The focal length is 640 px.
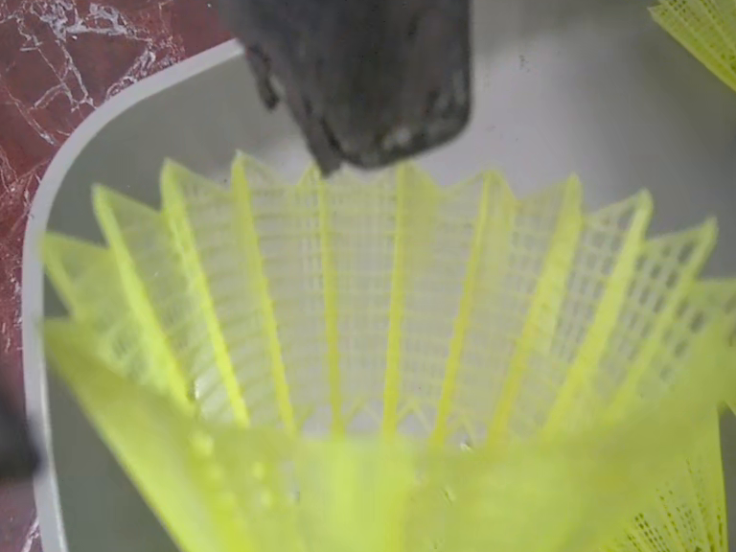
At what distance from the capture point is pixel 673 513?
0.189 m

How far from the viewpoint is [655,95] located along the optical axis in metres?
0.278

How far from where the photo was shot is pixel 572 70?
28.7 centimetres

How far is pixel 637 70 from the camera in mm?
283

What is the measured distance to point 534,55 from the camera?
291 millimetres

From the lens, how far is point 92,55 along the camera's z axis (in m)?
0.334

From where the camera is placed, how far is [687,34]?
0.857 feet

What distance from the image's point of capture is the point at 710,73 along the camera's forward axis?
277mm

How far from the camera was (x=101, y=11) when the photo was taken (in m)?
0.342
